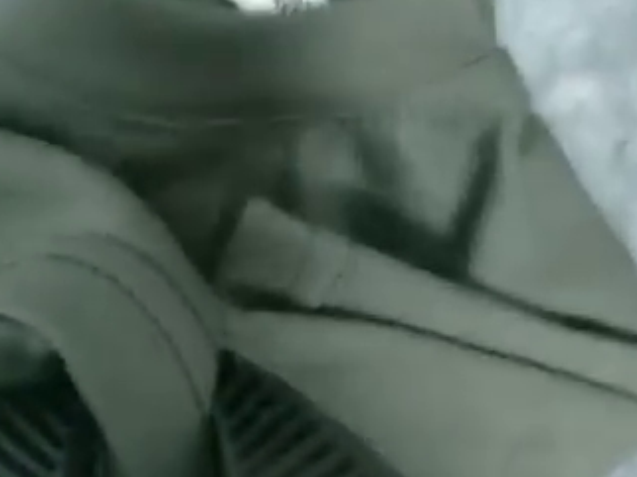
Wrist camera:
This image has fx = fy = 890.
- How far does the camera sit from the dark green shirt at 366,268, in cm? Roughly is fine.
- About 15 cm.
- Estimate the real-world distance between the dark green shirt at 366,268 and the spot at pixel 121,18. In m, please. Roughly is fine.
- About 0.06 m.
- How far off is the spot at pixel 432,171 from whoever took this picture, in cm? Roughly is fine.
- About 15 cm.
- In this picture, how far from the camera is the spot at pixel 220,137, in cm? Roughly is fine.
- About 15 cm.
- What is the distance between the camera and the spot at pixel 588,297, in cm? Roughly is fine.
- About 15 cm.
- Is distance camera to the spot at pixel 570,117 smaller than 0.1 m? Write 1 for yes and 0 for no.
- 0
